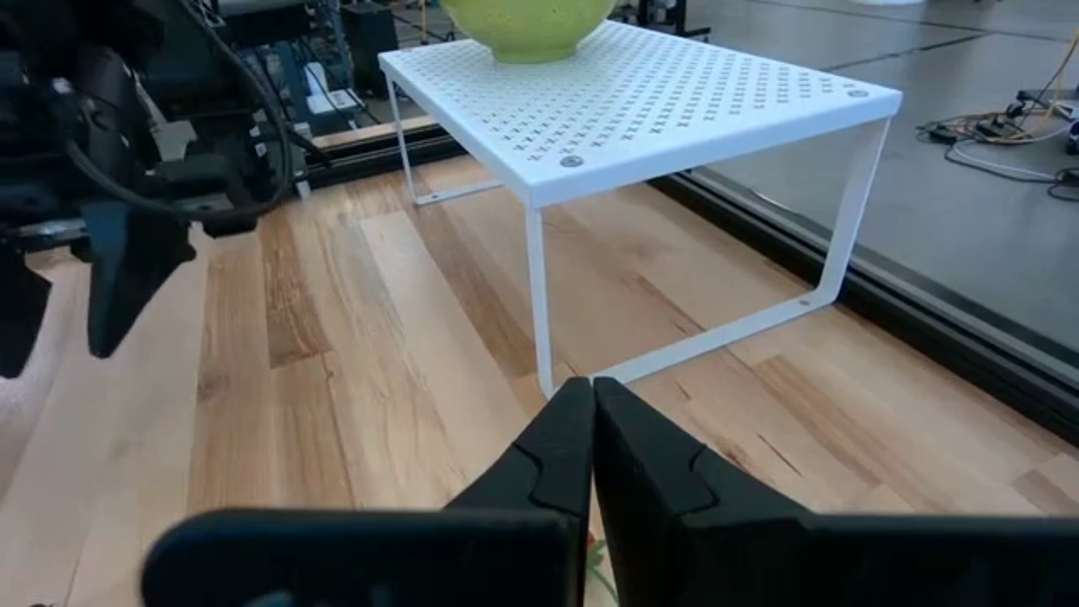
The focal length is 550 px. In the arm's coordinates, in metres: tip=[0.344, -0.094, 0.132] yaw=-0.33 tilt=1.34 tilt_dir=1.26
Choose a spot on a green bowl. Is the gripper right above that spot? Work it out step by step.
Green bowl: at (530, 31)
Going straight down, the gripper lands: below the image
Error right in the image ≈ -0.017 m
Error up in the image ≈ 0.329 m
Image right, in the arm's axes = (cos(yaw), sin(yaw)) = (cos(-0.33), sin(-0.33)) = (0.946, -0.324)
Image up, in the arm's axes = (-sin(yaw), cos(yaw)) = (0.324, 0.946)
Move = error right × image right + error up × image up = -0.017 × (0.946, -0.324) + 0.329 × (0.324, 0.946) = (0.091, 0.317) m
Target = tip + move = (0.344, -0.094) + (0.091, 0.317) = (0.435, 0.223) m
Distance to move = √(0.091² + 0.317²) = 0.330 m
Lined up (within 0.02 m)? 0.330 ≥ 0.02, so no
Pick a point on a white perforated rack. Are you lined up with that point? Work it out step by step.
White perforated rack: at (661, 103)
Going straight down, the gripper lands: below the image
Error right in the image ≈ 0.056 m
Error up in the image ≈ 0.229 m
Image right, in the arm's axes = (cos(yaw), sin(yaw)) = (cos(-0.33), sin(-0.33)) = (0.946, -0.324)
Image up, in the arm's axes = (-sin(yaw), cos(yaw)) = (0.324, 0.946)
Move = error right × image right + error up × image up = 0.056 × (0.946, -0.324) + 0.229 × (0.324, 0.946) = (0.127, 0.198) m
Target = tip + move = (0.344, -0.094) + (0.127, 0.198) = (0.471, 0.104) m
Distance to move = √(0.127² + 0.198²) = 0.235 m
Lined up (within 0.02 m)? 0.235 ≥ 0.02, so no
